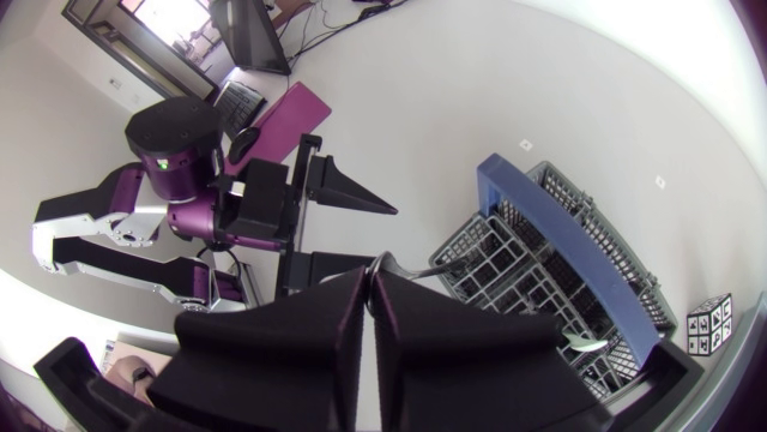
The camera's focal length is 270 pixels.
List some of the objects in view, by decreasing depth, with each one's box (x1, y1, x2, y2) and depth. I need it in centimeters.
- black keyboard: [215, 80, 266, 139]; 83.3 cm
- black computer monitor: [210, 0, 291, 74]; 71.9 cm
- black computer mouse: [228, 127, 260, 164]; 67.3 cm
- purple desk mat: [225, 82, 332, 174]; 64.3 cm

